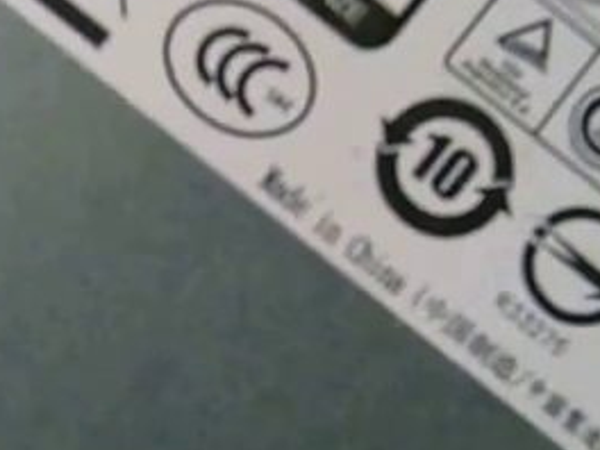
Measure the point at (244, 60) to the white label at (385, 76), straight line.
7 mm
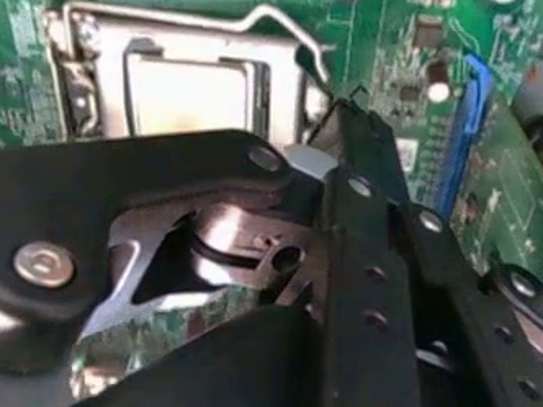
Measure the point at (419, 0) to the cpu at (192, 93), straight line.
64 mm
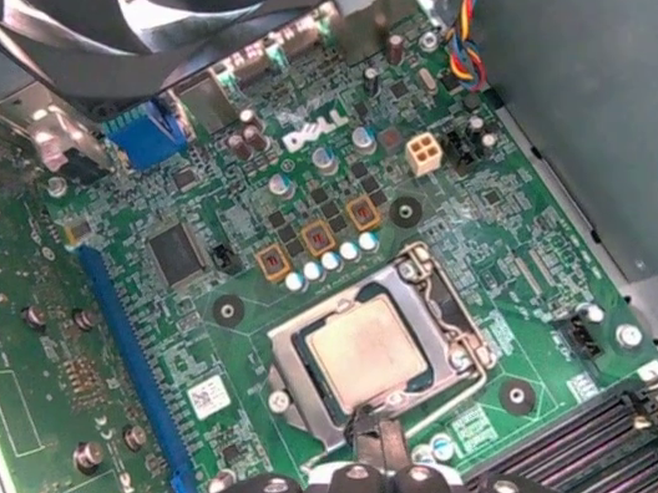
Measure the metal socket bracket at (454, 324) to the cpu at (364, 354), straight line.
34 mm
